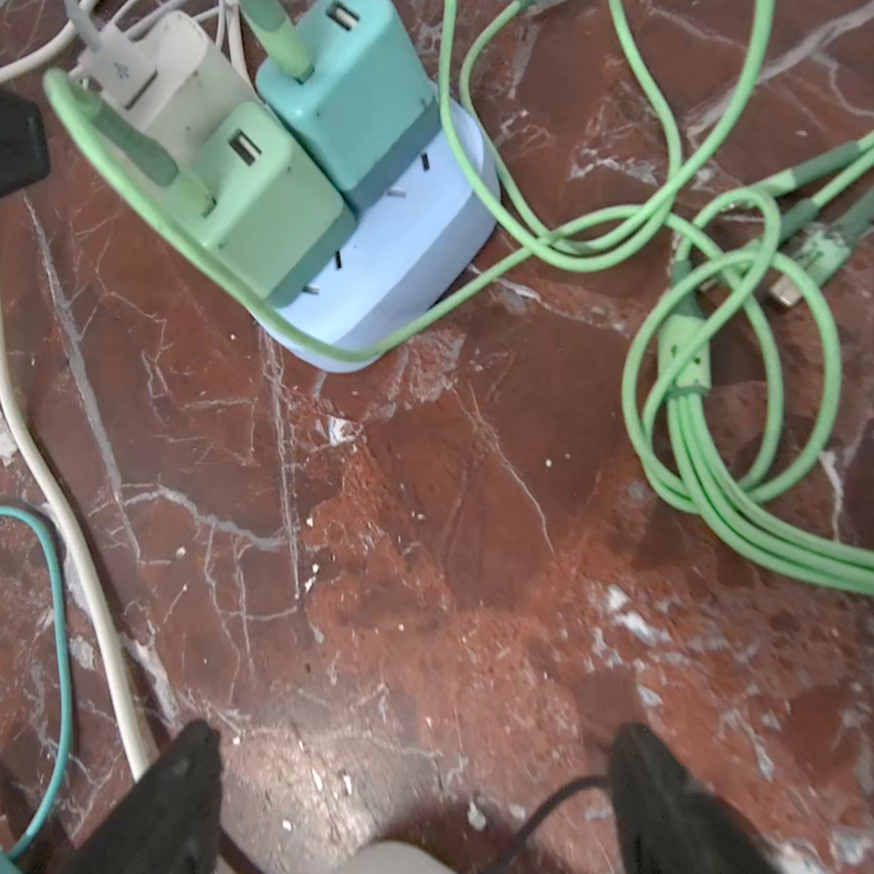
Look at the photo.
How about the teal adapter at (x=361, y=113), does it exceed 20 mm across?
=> yes
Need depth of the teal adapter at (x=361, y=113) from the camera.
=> 173 mm
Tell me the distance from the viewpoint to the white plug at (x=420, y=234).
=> 194 mm
